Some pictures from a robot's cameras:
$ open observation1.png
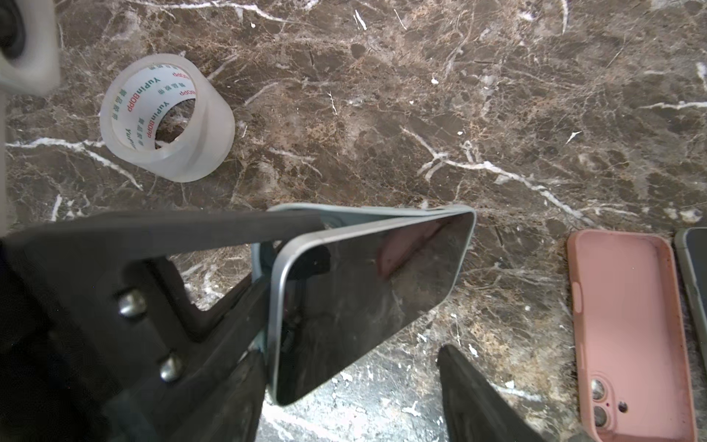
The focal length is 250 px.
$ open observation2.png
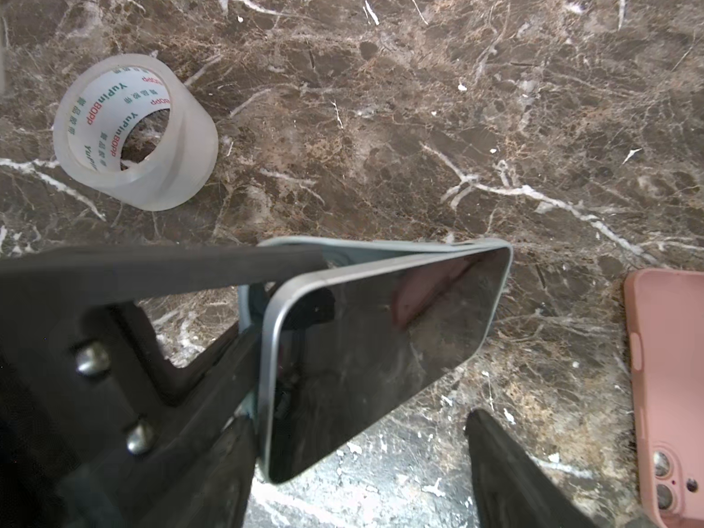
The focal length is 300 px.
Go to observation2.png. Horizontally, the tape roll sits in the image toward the left.
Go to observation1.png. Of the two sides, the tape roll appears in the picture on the left.
